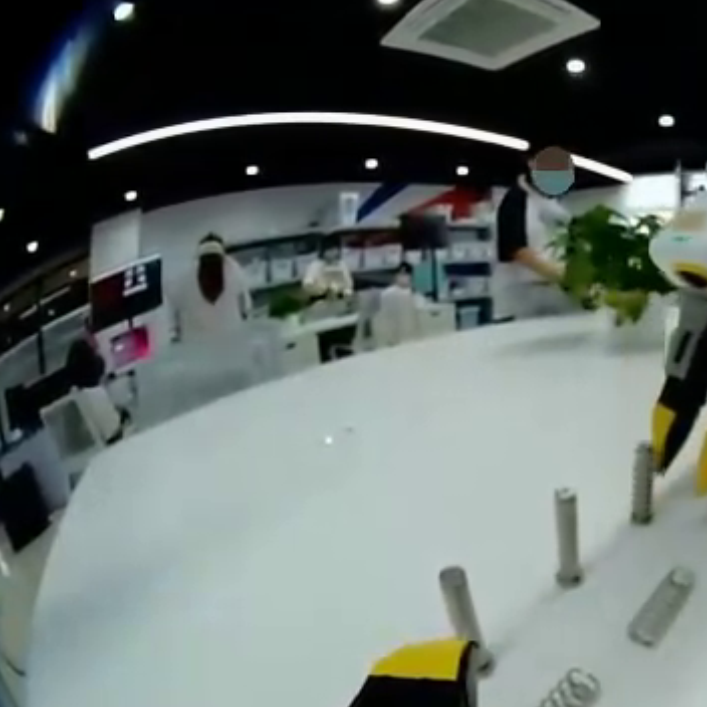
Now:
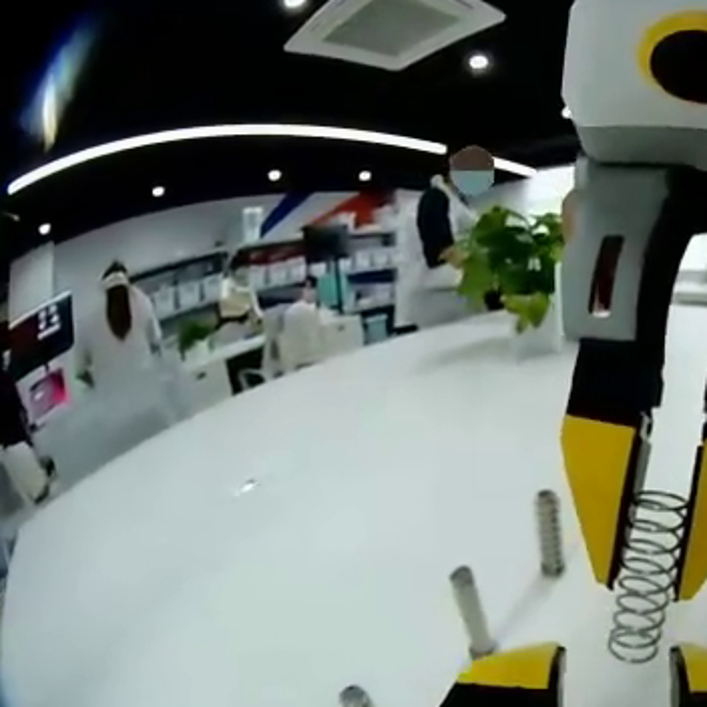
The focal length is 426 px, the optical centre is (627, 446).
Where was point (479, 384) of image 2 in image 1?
[575, 370]
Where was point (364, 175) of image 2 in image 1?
[462, 170]
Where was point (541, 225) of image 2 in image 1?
[643, 226]
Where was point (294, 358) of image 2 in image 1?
[386, 337]
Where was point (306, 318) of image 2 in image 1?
[401, 302]
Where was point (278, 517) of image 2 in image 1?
[372, 461]
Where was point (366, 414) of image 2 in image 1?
[464, 386]
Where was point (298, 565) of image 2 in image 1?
[390, 501]
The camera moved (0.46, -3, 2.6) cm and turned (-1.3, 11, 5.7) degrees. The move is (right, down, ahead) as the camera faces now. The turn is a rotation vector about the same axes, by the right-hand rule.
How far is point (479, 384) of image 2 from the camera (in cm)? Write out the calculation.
Same point in image 1: (575, 370)
Lens distortion: too large to triangulate
Depth by eye ~ 68.2 cm
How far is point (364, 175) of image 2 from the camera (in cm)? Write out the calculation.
Same point in image 1: (462, 170)
Lens distortion: too large to triangulate
Depth by eye ~ 376.9 cm
